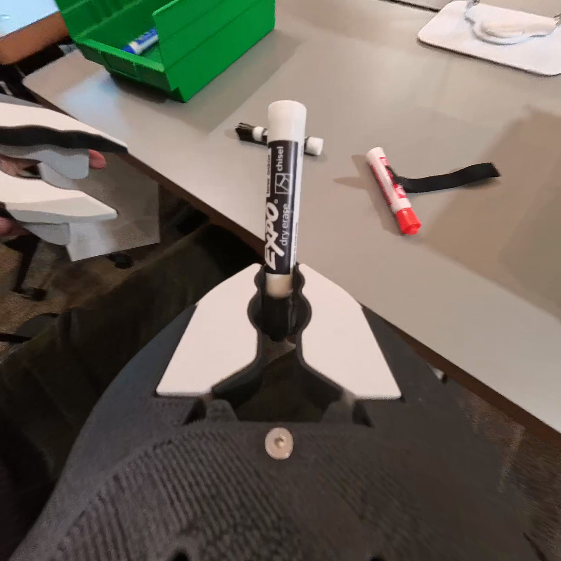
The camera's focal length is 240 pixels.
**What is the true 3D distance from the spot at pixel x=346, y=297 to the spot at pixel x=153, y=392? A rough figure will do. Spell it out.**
eight centimetres

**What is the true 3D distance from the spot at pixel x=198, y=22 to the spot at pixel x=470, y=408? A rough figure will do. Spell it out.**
one hundred eighteen centimetres

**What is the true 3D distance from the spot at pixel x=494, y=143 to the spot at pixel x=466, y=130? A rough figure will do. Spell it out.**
four centimetres

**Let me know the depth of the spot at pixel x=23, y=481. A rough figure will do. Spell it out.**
twenty-two centimetres

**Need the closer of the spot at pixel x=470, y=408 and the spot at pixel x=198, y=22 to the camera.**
the spot at pixel x=198, y=22

